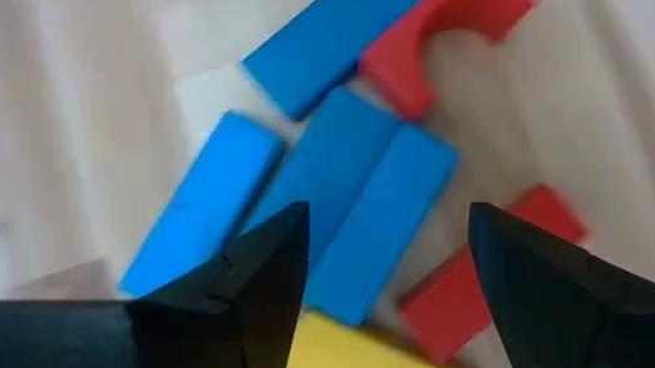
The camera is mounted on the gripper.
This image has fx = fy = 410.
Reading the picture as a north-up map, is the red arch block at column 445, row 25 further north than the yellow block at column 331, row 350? yes
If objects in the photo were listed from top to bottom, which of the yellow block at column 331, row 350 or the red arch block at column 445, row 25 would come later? the yellow block
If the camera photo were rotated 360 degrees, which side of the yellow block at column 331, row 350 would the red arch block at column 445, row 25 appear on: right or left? right
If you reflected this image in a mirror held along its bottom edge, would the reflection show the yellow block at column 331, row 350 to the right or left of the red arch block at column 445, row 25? left
